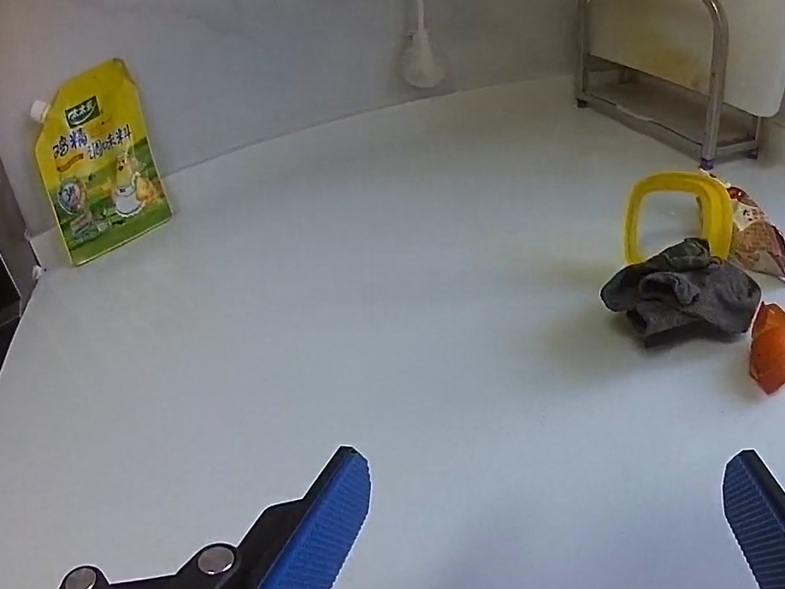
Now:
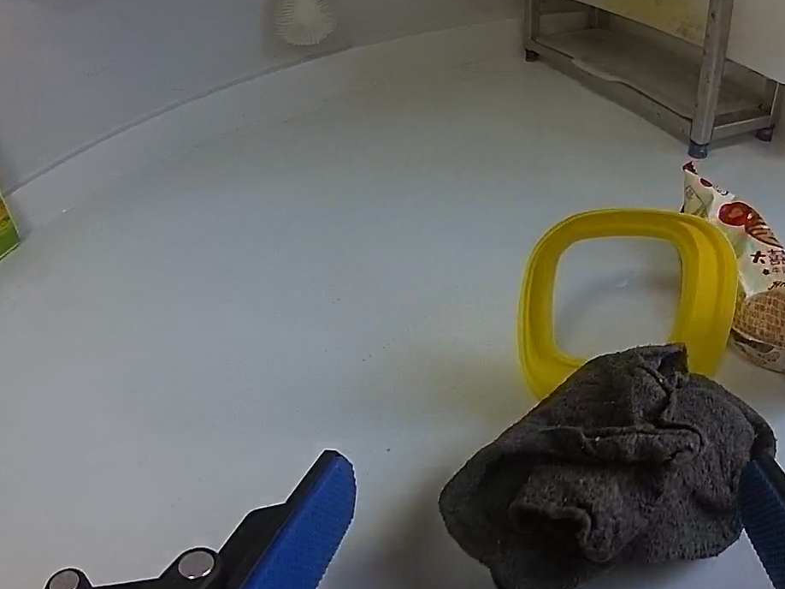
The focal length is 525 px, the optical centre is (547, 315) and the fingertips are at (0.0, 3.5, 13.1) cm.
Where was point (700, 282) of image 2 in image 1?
[713, 214]
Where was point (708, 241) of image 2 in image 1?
[717, 194]
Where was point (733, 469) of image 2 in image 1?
[737, 292]
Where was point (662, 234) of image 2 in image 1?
[690, 189]
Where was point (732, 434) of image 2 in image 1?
[736, 277]
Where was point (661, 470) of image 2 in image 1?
[703, 274]
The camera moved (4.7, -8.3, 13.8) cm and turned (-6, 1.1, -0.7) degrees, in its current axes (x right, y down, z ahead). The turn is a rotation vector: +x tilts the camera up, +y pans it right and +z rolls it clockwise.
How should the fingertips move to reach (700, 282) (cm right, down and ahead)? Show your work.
In image 1: (713, 214)
Lens distortion: small
Corrected for the turn = (713, 214) rotated by (6, -1.1, 0.7) degrees = (708, 158)
Disparity in y = 158 - 282 = -124 px
Pixels from centre = 158 - 315 = -157 px
Depth = (focal length × move down - pixels from centre × move ahead) / disparity = (525 × (-8.3) - (-157) × 13.8) / (-124) = (-4357.5 - (-2166.6)) / (-124) = -2190.9 / (-124) = 17.7 cm
Right of the camera ≈ 5.3 cm
Down from the camera ≈ -1.2 cm
From the fingertips = (right, down, depth) - fingertips = (5.3, -1.2, 17.7) - (0.0, 3.5, 13.1) = (5.3, -4.7, 4.6) cm
Between the fingers? no
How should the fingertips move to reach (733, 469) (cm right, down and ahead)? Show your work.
In image 1: (737, 292)
Lens distortion: large, but it has little effect on this depth
Corrected for the turn = (737, 292) rotated by (6, -1.1, 0.7) degrees = (728, 239)
Disparity in y = 239 - 469 = -230 px
Pixels from centre = 239 - 315 = -76 px
Depth = (focal length × move down - pixels from centre × move ahead) / disparity = (525 × (-8.3) - (-76) × 13.8) / (-230) = (-4357.5 - (-1048.8)) / (-230) = -3308.7 / (-230) = 14.4 cm
Right of the camera ≈ 5.5 cm
Down from the camera ≈ 4.6 cm
From the fingertips = (right, down, depth) - fingertips = (5.5, 4.6, 14.4) - (0.0, 3.5, 13.1) = (5.5, 1.1, 1.3) cm
Between the fingers? no
